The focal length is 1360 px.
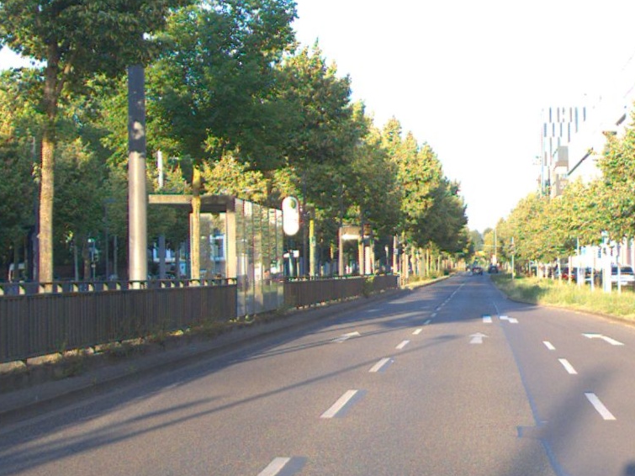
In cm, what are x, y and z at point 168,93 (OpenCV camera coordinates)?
(-313, -291, 2943)

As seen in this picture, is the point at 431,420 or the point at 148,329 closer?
the point at 431,420

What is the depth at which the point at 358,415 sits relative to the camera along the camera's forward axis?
13966mm

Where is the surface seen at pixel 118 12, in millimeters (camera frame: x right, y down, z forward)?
(-2545, -2773, 17973)

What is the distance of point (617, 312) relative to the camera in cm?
4129

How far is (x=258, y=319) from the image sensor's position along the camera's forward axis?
32.1m

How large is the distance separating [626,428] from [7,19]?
9694 mm

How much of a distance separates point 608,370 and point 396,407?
20.1ft

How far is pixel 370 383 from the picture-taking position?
17699 mm

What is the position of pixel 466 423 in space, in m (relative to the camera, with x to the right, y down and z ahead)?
(1.47, 1.75, 13.36)

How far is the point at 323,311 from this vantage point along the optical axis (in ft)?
134

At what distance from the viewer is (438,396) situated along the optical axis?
15984 mm

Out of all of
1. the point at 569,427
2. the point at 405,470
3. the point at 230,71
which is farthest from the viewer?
the point at 230,71

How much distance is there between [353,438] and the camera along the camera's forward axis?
1216cm

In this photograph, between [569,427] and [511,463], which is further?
[569,427]

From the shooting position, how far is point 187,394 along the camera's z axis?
16.4 metres

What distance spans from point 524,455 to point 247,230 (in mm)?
20901

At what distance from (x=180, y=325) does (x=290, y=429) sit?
1174 cm

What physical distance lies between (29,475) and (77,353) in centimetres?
818

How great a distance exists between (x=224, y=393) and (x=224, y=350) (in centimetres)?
805

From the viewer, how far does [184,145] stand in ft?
94.5

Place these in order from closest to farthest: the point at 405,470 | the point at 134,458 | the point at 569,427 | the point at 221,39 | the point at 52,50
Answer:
1. the point at 405,470
2. the point at 134,458
3. the point at 569,427
4. the point at 52,50
5. the point at 221,39

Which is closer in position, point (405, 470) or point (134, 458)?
point (405, 470)
